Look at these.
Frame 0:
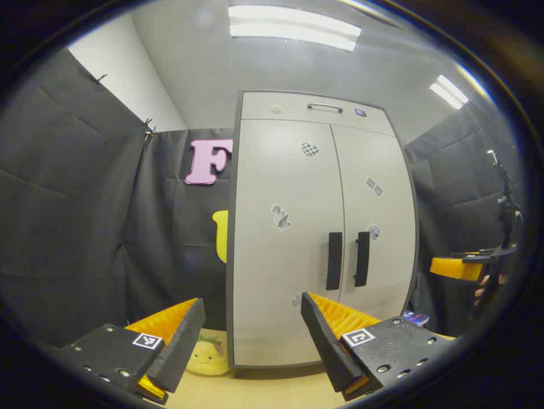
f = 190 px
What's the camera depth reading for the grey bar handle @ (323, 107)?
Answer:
0.50 m.
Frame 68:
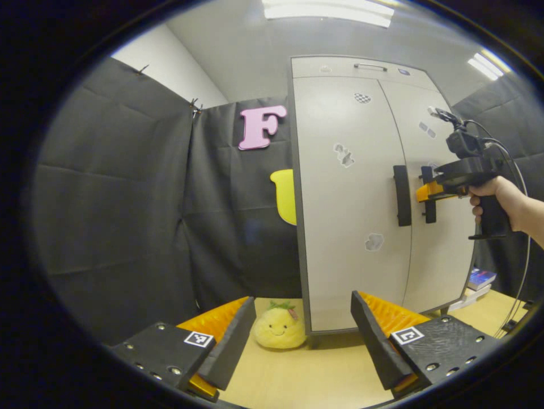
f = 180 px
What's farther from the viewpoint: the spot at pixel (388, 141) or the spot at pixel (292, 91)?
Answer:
The spot at pixel (292, 91).
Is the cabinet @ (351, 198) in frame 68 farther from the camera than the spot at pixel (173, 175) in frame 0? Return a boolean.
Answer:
False
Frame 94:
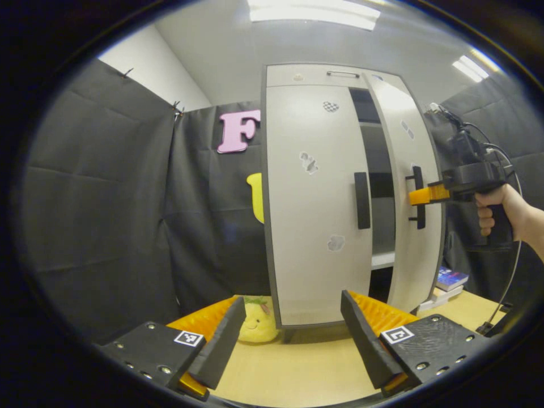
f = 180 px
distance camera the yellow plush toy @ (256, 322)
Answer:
0.52 m.
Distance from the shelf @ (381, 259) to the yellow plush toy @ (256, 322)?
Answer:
0.50 m.
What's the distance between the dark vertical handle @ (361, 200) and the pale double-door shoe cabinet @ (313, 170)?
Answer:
0.15 m.
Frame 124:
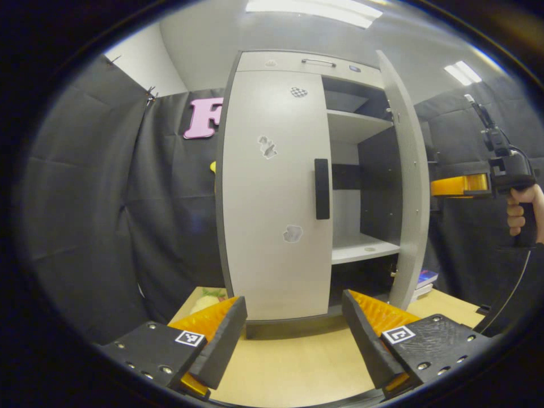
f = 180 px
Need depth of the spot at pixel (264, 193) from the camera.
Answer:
0.41 m.
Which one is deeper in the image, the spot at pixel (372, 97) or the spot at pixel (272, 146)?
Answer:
The spot at pixel (372, 97).
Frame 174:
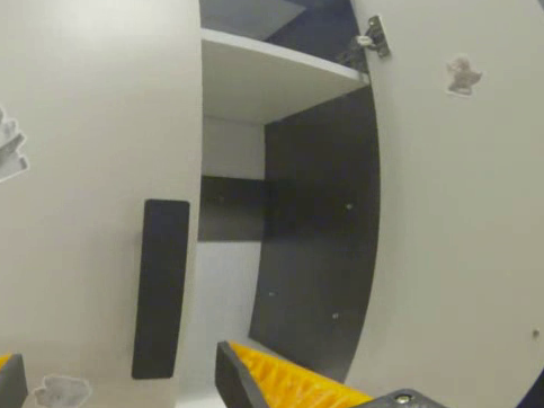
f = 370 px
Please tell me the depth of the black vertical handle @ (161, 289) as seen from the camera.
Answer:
0.23 m.
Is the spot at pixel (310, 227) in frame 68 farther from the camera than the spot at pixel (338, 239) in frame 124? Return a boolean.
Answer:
False
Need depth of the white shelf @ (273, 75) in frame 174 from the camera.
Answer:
0.40 m.
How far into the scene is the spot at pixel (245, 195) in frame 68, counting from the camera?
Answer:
0.99 m.
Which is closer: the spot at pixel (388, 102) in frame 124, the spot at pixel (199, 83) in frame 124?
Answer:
The spot at pixel (388, 102) in frame 124.
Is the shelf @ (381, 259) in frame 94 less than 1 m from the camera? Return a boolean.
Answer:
True
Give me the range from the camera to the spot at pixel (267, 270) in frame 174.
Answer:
0.63 m.
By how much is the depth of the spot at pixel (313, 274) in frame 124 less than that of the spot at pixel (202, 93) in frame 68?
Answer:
1.29 m.
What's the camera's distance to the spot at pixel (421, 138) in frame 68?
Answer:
0.33 m.
